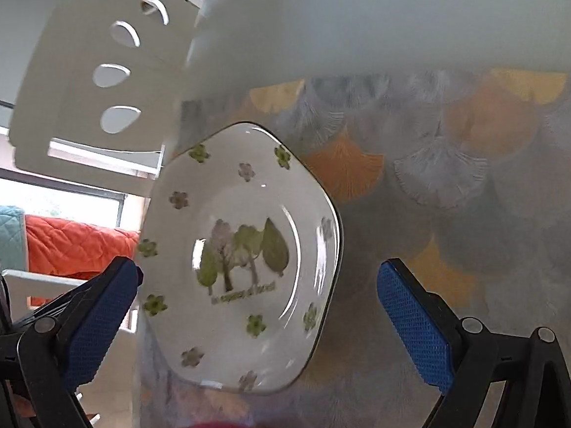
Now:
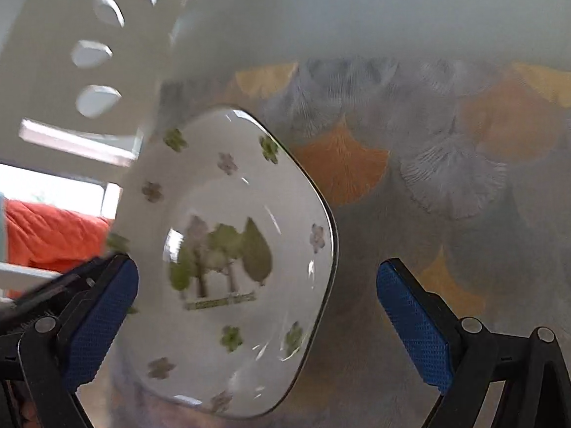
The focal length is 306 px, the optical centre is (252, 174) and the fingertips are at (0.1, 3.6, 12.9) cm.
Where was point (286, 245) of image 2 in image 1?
[300, 239]
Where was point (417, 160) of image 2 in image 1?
[408, 160]
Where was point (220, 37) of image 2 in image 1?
[233, 58]
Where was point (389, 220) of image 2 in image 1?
[386, 213]
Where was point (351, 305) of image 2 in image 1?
[358, 287]
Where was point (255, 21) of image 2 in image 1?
[264, 42]
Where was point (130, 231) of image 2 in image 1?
[158, 236]
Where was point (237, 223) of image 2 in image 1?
[257, 223]
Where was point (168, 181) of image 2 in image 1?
[193, 190]
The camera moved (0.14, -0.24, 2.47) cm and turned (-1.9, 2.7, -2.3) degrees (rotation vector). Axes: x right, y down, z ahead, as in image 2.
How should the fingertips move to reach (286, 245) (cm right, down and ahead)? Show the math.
In image 1: (300, 239)
Lens distortion: small
Corrected for the turn = (300, 239) rotated by (1.9, -2.7, 2.3) degrees = (283, 230)
Disparity in y = 230 − 245 = -15 px
Pixels from centre = 230 − 174 = 56 px
Depth = (focal length × move down − pixels from centre × move ahead) / disparity = (306 × (-0.24) − 56 × 2.47) / (-15) = (-73.44 − 138.32) / (-15) = -211.76 / (-15) = 14.1 cm
Right of the camera = (x − centre x) × depth / focal length = (286 − 252) × 14.1 / 306 = 1.6 cm
Down from the camera = (y − centre y) × depth / focal length = (245 − 174) × 14.1 / 306 = 3.3 cm
From the fingertips = (right, down, depth) − fingertips = (1.6, 3.3, 14.1) − (0.1, 3.6, 12.9) = (1.5, -0.3, 1.2) cm
Is that point where the fingertips would close? maybe
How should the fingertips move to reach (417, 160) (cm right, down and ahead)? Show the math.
In image 1: (408, 160)
Lens distortion: large, but it has little effect on this depth
Corrected for the turn = (408, 160) rotated by (1.9, -2.7, 2.3) degrees = (391, 156)
Disparity in x = 391 − 417 = -26 px
Pixels from centre = 391 − 252 = 139 px
Depth = (focal length × move right − pixels from centre × move ahead) / disparity = (306 × 0.14 − 139 × 2.47) / (-26) = (42.84 − 343.33) / (-26) = -300.49 / (-26) = 11.6 cm
Right of the camera ≈ 7.1 cm
Down from the camera ≈ -0.6 cm
From the fingertips = (right, down, depth) − fingertips = (7.1, -0.6, 11.6) − (0.1, 3.6, 12.9) = (7.0, -4.2, -1.3) cm
Is that point where the fingertips would close? no
